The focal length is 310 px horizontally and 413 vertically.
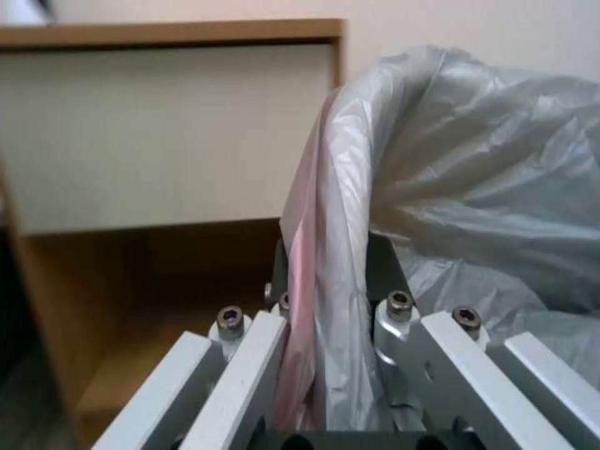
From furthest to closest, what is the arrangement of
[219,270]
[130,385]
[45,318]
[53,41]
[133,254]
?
1. [219,270]
2. [133,254]
3. [130,385]
4. [45,318]
5. [53,41]

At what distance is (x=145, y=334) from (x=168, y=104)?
356 mm

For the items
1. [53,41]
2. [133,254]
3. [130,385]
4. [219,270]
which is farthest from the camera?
[219,270]

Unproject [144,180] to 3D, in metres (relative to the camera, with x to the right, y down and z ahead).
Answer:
(-0.175, -0.038, 0.343)

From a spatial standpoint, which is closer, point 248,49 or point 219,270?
point 248,49

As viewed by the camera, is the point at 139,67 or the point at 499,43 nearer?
the point at 139,67

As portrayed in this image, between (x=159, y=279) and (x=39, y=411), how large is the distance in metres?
0.26

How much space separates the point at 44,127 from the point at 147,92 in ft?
0.37

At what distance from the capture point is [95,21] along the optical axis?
0.57 m

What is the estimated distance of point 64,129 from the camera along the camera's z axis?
31.8 centimetres

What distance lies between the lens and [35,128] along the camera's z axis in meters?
0.32

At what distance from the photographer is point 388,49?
24.70 inches

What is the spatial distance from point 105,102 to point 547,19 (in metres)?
0.82

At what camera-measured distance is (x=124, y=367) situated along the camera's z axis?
488mm

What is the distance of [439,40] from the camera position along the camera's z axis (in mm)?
631

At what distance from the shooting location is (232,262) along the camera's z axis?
699mm

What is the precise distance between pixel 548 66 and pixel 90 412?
39.10 inches

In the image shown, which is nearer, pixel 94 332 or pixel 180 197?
pixel 180 197

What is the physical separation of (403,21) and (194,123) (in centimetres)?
49.0

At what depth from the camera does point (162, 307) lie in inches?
23.70

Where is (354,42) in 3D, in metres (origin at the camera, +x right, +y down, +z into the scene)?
(0.110, -0.280, 0.620)

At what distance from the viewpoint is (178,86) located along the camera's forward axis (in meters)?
0.32

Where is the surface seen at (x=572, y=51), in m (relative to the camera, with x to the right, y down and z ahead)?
(0.593, -0.284, 0.659)
